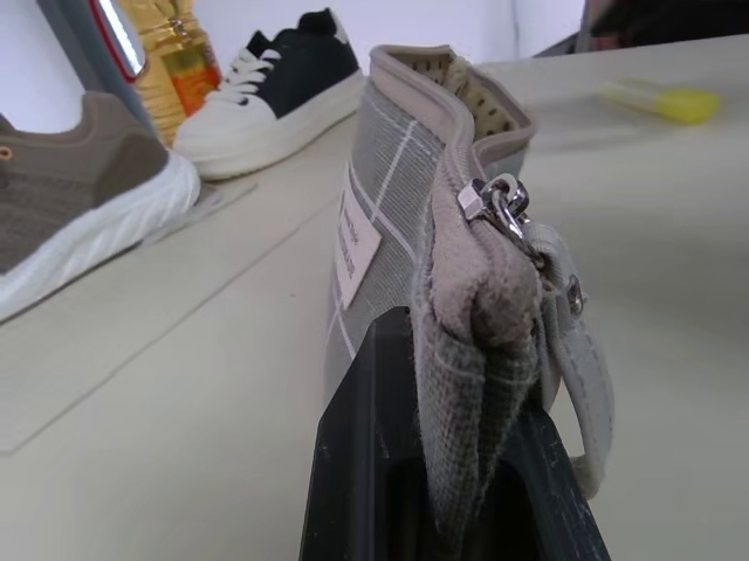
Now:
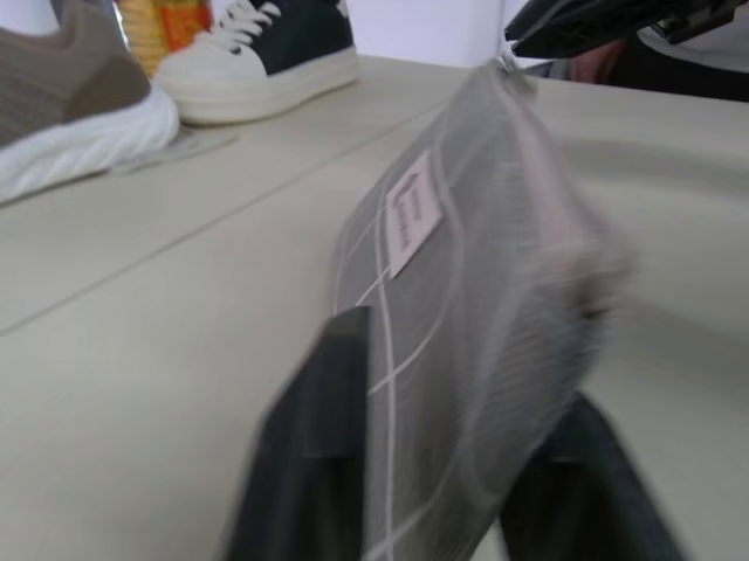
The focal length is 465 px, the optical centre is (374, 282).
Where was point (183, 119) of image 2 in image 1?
[204, 178]
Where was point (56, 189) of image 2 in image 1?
[98, 269]
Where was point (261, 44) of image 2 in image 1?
[266, 90]
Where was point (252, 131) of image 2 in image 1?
[271, 175]
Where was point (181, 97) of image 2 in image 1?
[200, 158]
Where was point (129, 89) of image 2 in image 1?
[148, 162]
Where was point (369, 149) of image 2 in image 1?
hidden
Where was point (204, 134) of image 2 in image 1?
[226, 188]
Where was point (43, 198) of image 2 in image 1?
[88, 279]
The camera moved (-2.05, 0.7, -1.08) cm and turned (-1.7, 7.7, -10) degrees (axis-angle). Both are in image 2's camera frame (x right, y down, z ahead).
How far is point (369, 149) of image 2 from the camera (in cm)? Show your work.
In image 1: hidden, so can't triangulate
Depth by eye ≈ 38.7 cm
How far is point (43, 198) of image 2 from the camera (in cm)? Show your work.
In image 1: (88, 279)
Lens distortion: small
With the camera's turn undone = (88, 279) rotated by (1.7, -7.7, 10) degrees = (0, 204)
Disparity in x = 0 − 43 = -43 px
Pixels from centre = 0 − 374 = -374 px
Depth = (focal length × move right − pixels from centre × move ahead) ÷ disparity = (465 × (-2.05) − (-374) × (-1.08)) ÷ (-43) = (-953.25 − 403.92) ÷ (-43) = -1357.17 ÷ (-43) = 31.6 cm
